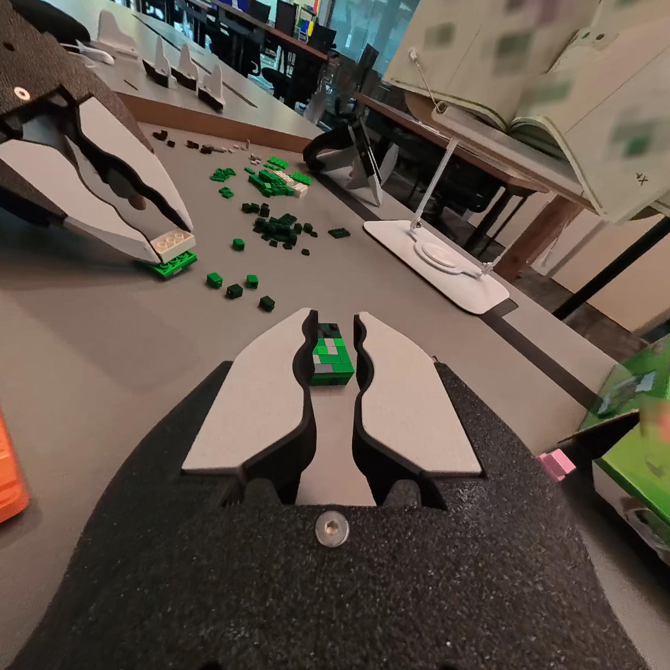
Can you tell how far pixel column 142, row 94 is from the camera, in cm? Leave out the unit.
41.8
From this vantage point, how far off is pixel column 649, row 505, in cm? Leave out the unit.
17.5
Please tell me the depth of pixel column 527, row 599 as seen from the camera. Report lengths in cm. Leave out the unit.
4.2
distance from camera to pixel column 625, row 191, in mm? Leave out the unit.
273
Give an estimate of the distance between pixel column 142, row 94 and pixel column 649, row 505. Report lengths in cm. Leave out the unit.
71.2
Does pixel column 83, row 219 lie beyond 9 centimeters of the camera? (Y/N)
Y
